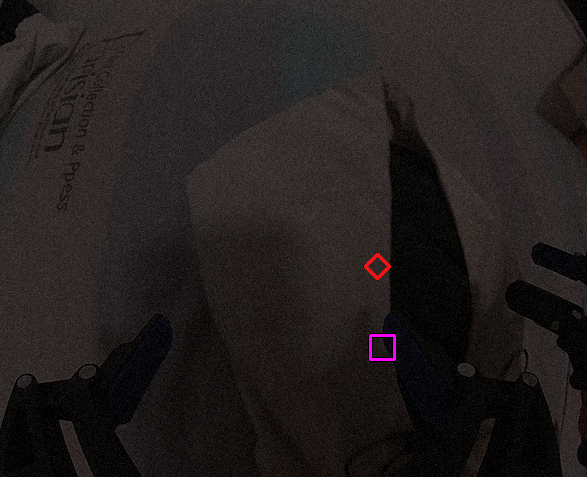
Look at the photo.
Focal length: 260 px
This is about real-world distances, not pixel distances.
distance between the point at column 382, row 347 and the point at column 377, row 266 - 0.042 m
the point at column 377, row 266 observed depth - 0.128 m
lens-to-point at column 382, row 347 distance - 0.123 m
